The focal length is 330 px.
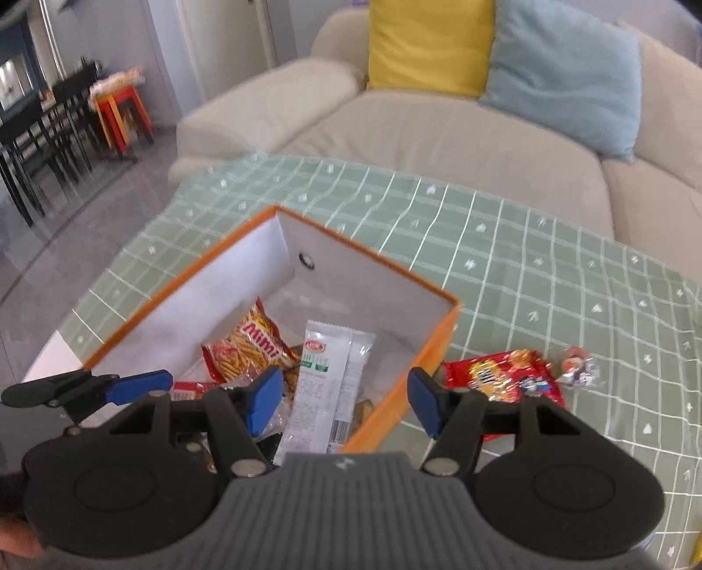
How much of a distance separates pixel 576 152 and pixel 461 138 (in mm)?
291

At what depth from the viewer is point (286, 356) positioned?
31.2 cm

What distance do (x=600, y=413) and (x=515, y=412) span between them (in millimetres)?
307

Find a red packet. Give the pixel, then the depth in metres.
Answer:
(505, 379), 0.281 metres

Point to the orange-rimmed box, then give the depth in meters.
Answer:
[395, 397], 0.203 meters

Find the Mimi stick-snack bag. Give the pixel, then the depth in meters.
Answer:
(250, 347), 0.310 meters

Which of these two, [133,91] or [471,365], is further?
[133,91]

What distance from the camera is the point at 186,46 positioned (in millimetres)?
1510

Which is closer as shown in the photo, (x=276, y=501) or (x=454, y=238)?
(x=276, y=501)

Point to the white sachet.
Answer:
[323,386]

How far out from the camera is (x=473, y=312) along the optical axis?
0.363 metres

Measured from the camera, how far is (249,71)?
2.142 meters

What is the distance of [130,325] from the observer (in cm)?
25.0

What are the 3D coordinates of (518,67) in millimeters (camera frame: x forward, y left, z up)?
(599, -437, 578)

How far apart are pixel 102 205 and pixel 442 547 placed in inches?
84.32

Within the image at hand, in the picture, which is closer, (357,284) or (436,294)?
(436,294)

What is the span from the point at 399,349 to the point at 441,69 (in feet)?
2.709

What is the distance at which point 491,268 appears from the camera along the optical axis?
0.401 meters

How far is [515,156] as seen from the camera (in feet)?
1.813

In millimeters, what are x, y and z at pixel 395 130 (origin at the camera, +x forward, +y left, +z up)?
(638, -106, 353)

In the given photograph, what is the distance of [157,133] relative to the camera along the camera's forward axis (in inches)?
76.84
